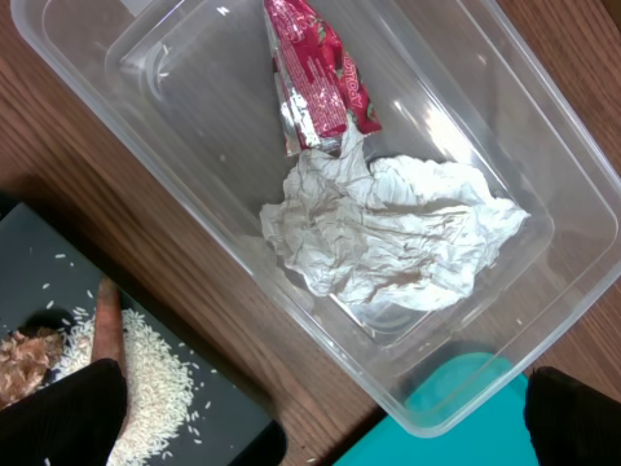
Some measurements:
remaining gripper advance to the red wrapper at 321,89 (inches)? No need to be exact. 8 in
